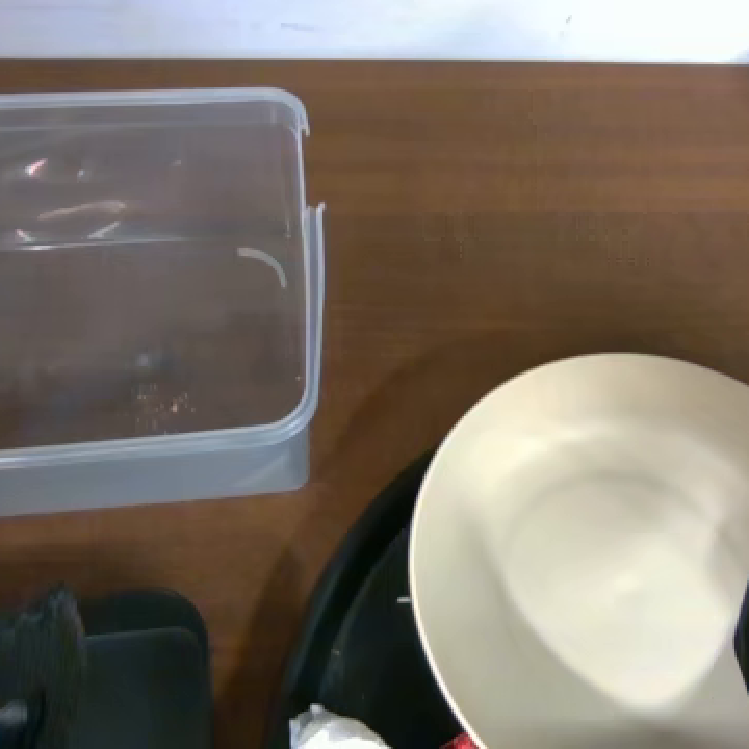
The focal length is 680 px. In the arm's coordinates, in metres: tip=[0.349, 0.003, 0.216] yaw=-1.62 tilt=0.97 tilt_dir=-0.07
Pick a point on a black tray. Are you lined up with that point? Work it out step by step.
Black tray: at (356, 668)
Spot straight below the gripper: (393, 712)
Offset right in the image ≈ -0.016 m
Offset up in the image ≈ 0.017 m
Image right, in the arm's axes = (cos(yaw), sin(yaw)) = (cos(-1.62), sin(-1.62)) = (-0.049, -0.999)
Image up, in the arm's axes = (-sin(yaw), cos(yaw)) = (0.999, -0.049)
Move = offset right × image right + offset up × image up = -0.016 × (-0.049, -0.999) + 0.017 × (0.999, -0.049) = (0.018, 0.015) m
New position = tip + move = (0.349, 0.003) + (0.018, 0.015) = (0.367, 0.018) m
Length of the move = √(0.018² + 0.015²) = 0.023 m
Lined up (within 0.02 m)? 0.023 ≥ 0.02, so no
